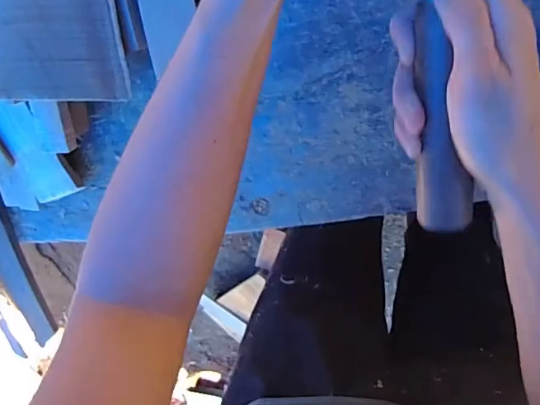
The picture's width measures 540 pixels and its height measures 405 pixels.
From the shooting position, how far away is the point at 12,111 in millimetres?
468

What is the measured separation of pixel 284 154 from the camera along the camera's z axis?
1.472 feet

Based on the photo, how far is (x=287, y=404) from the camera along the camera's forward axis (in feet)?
1.493

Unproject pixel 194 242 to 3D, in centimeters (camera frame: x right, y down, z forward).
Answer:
(-3.9, 2.1, 26.2)

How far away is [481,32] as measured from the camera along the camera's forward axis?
0.201 meters

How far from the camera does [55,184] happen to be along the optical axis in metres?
0.504

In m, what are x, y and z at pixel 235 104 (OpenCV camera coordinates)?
(-0.017, -0.047, 0.244)

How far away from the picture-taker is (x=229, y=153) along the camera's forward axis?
0.256 metres

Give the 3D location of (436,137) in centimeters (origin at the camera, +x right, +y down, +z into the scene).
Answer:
(8.4, -3.2, 24.5)

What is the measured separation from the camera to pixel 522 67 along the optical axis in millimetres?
200

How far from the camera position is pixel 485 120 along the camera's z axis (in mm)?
206

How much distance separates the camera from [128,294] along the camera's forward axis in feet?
0.839
